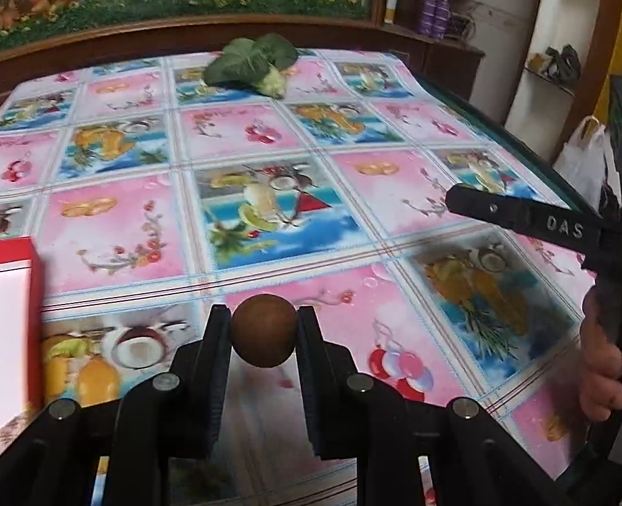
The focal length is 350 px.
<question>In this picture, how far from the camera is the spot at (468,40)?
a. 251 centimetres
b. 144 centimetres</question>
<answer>b.</answer>
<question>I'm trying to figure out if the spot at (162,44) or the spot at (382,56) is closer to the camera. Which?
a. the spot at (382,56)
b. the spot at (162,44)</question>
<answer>a.</answer>
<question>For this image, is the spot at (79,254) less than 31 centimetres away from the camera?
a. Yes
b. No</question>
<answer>a.</answer>
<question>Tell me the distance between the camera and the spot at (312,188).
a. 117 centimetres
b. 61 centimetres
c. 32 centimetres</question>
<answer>c.</answer>
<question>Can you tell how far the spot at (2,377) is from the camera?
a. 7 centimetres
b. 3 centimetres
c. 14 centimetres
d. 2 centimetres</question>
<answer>c.</answer>
